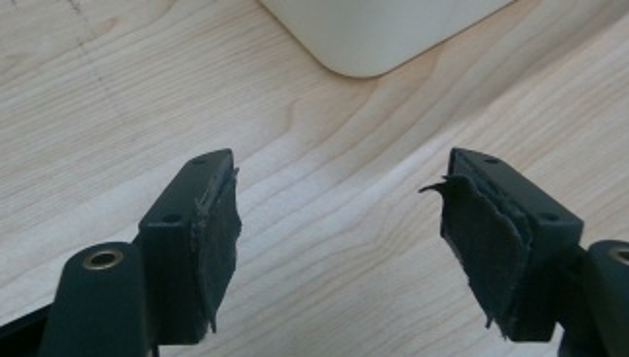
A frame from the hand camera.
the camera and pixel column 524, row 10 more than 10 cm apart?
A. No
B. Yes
B
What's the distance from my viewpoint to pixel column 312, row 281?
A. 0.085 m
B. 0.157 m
B
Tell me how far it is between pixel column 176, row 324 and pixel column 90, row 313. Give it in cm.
2.2 cm.
